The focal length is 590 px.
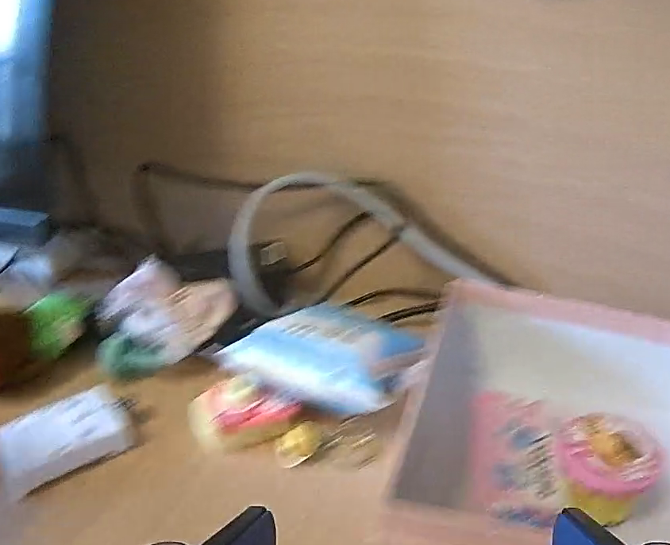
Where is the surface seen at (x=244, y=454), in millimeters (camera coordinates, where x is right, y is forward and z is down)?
(-52, 320, 100)

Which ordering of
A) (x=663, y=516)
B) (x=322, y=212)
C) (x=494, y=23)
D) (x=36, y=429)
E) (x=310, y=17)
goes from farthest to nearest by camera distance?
(x=322, y=212) → (x=310, y=17) → (x=494, y=23) → (x=36, y=429) → (x=663, y=516)

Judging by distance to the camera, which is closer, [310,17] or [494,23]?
[494,23]

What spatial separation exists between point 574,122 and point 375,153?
0.466 feet

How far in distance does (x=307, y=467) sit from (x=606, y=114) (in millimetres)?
288

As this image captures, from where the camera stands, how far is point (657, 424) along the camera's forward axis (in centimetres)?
32.8

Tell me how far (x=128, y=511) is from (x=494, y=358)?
0.240 m

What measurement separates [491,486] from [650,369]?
0.460 feet

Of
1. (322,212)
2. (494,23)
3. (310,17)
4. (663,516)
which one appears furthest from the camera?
(322,212)

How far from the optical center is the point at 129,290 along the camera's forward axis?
374 mm

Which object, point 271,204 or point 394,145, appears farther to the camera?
point 271,204

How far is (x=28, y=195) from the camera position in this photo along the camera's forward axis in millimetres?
374

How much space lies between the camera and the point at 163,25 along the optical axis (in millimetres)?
448

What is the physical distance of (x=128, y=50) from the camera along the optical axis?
0.467 m

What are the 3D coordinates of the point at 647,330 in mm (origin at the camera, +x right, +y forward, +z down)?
(190, 326, 31)

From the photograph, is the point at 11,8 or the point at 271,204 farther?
the point at 271,204

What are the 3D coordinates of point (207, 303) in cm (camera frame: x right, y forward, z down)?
(-8.3, 38.2, 1.9)

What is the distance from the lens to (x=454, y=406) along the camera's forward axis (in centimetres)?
32.1

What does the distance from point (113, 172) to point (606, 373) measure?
44.3 centimetres

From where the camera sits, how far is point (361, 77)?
1.335ft

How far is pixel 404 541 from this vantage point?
20.9 centimetres

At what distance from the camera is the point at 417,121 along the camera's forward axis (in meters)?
0.404

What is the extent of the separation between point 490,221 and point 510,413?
147mm
